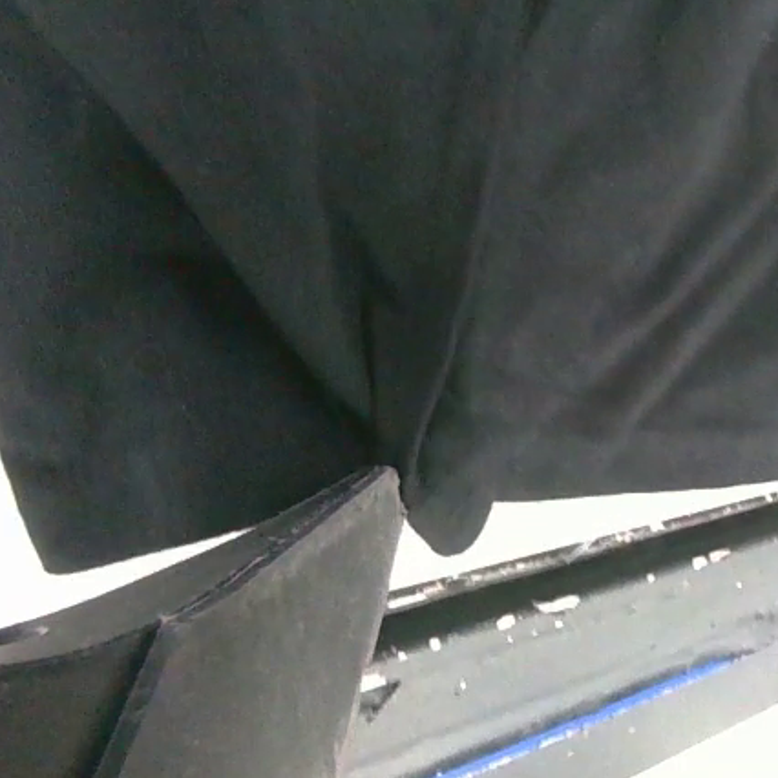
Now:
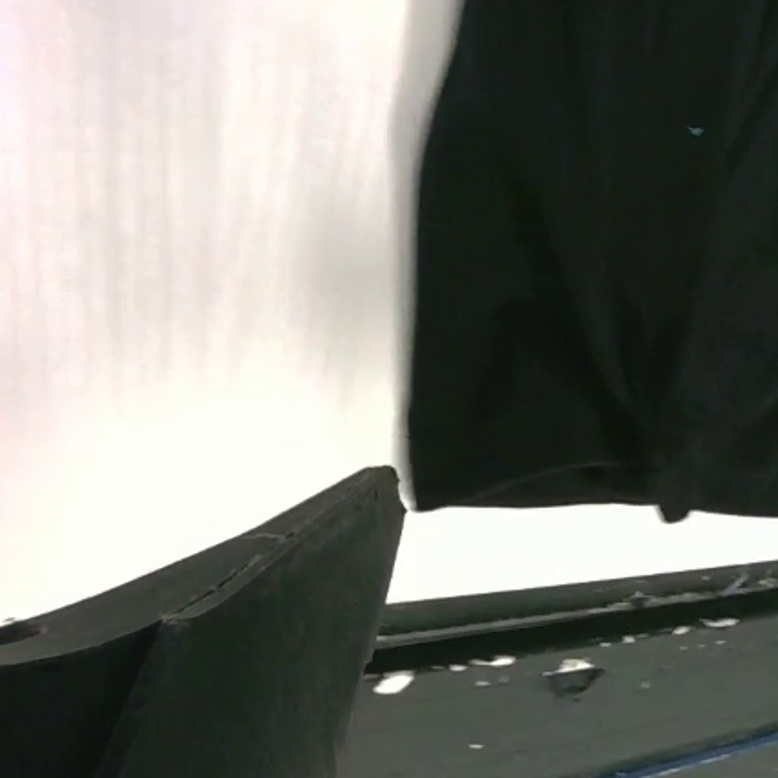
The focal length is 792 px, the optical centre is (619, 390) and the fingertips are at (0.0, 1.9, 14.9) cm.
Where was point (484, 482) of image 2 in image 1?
[127, 528]
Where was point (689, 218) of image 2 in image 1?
[463, 110]
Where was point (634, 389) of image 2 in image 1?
[376, 369]
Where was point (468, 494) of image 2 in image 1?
[113, 548]
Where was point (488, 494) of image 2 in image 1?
[144, 539]
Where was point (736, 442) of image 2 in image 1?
[567, 411]
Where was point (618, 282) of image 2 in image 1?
[342, 218]
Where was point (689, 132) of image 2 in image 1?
out of view
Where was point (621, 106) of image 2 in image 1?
out of view
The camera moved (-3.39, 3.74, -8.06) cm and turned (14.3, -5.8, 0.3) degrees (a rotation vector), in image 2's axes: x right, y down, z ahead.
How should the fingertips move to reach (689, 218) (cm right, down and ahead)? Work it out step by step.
Same point in image 1: (463, 110)
Lens distortion: small
Corrected for the turn = (463, 110) rotated by (-14.3, 5.8, -0.3) degrees = (550, 321)
Parallax in x = 550 − 689 = -139 px
Pixels from centre = 550 − 619 = -69 px
Depth = (focal length × move right − pixels from centre × move ahead) / parallax = (792 × (-3.39) − (-69) × (-8.06)) / (-139) = (-2684.88 − 556.14) / (-139) = -3241.02 / (-139) = 23.3 cm
Right of the camera = (x − centre x) × depth / focal length = (689 − 619) × 23.3 / 792 = 2.1 cm
Down from the camera = (y − centre y) × depth / focal length = (218 − 390) × 23.3 / 792 = -5.1 cm
Offset = (right, down, depth) − fingertips = (2.1, -5.1, 23.3) − (0.0, 1.9, 14.9) = (2.1, -7.0, 8.4) cm
Between the fingers? no
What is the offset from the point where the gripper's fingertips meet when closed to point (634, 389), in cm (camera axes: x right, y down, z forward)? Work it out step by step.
Same point in image 1: (376, 369)
Lens distortion: small
Corrected for the turn = (376, 369) rotated by (-14.3, 5.8, -0.3) degrees = (457, 569)
Parallax in y = 569 − 389 = 180 px
Pixels from centre = 569 − 390 = 179 px
Depth = (focal length × move down − pixels from centre × move ahead) / parallax = (792 × 3.74 − 179 × (-8.06)) / 180 = (2962.08 − (-1442.74)) / 180 = 4404.82 / 180 = 24.5 cm
Right of the camera = (x − centre x) × depth / focal length = (634 − 619) × 24.5 / 792 = 0.5 cm
Down from the camera = (y − centre y) × depth / focal length = (389 − 390) × 24.5 / 792 = 0.0 cm
Offset = (right, down, depth) − fingertips = (0.5, 0.0, 24.5) − (0.0, 1.9, 14.9) = (0.5, -1.9, 9.6) cm
Between the fingers? no
